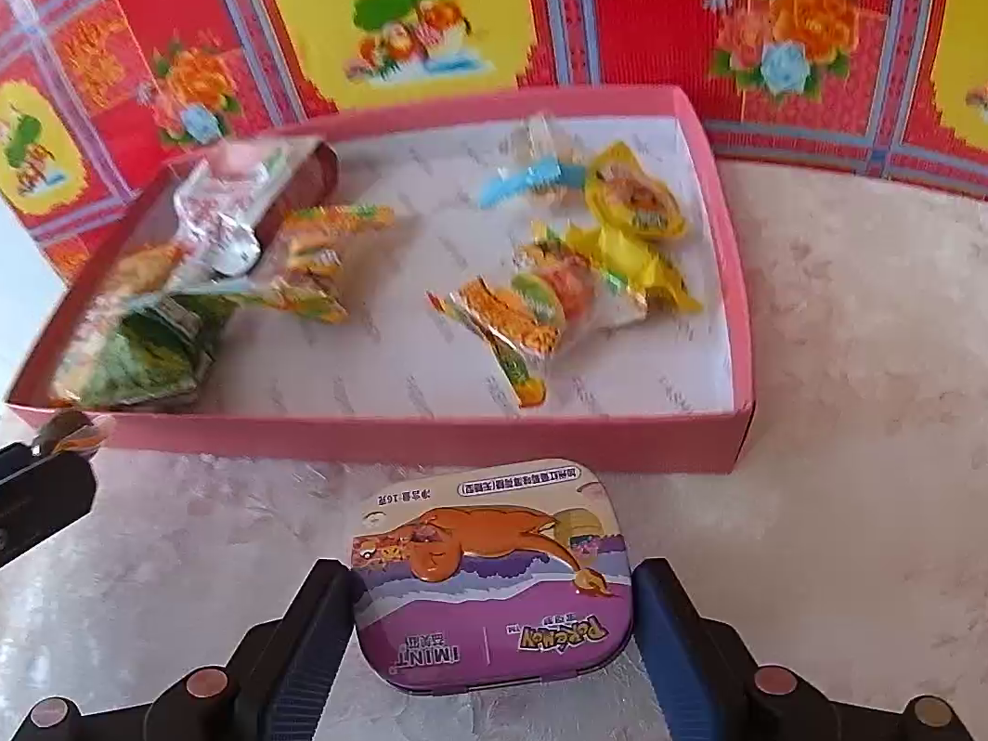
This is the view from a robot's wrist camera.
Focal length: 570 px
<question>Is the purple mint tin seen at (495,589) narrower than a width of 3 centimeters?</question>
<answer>No.</answer>
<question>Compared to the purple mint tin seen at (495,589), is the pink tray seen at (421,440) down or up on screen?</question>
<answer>Up.</answer>
